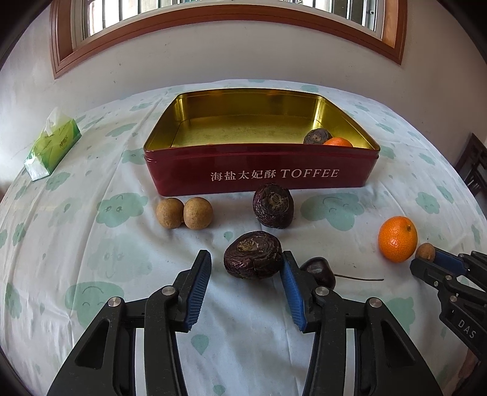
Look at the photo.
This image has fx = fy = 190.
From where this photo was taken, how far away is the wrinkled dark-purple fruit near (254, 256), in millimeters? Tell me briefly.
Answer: It's 107 mm away.
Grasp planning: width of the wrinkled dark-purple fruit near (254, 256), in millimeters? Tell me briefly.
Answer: 36 mm
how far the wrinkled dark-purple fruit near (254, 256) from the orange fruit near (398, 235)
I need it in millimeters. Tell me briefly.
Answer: 119 mm
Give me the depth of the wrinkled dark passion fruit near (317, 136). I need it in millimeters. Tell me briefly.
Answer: Approximately 204 mm.
